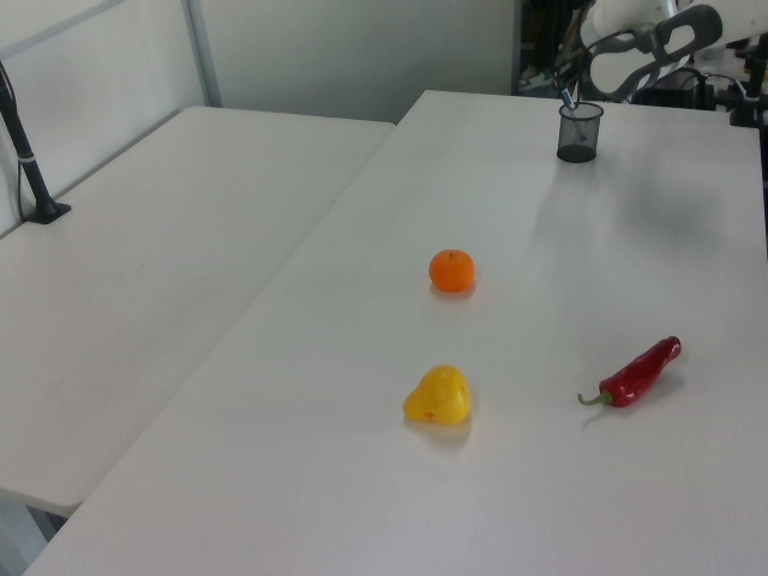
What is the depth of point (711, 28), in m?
1.040
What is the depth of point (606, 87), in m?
1.218
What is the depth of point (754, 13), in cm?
100.5
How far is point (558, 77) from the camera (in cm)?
142.0
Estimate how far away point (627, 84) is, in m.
1.193
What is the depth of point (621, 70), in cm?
118.2
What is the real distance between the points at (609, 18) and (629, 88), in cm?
14.8
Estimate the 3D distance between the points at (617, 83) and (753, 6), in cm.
23.9
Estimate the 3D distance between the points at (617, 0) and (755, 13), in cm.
27.0
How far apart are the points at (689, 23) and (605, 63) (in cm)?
16.1
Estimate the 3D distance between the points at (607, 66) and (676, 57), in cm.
12.1
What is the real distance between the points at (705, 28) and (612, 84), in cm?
18.4
